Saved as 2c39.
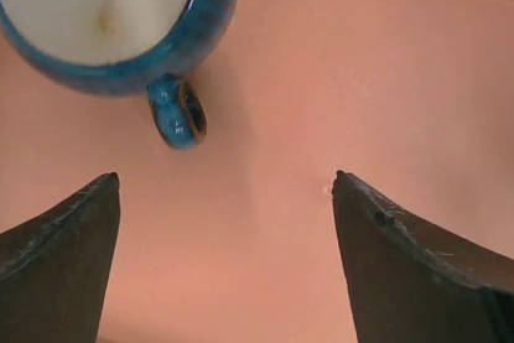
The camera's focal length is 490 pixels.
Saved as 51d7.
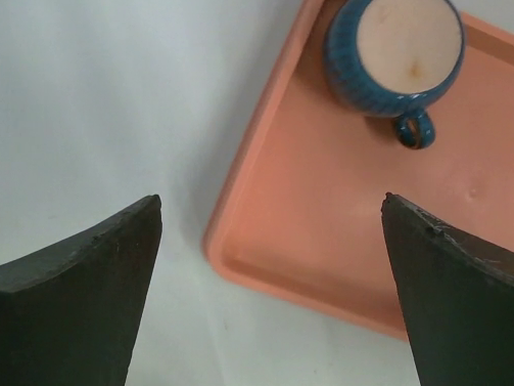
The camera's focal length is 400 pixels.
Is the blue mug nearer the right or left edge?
right
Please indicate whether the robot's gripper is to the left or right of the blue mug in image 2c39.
right
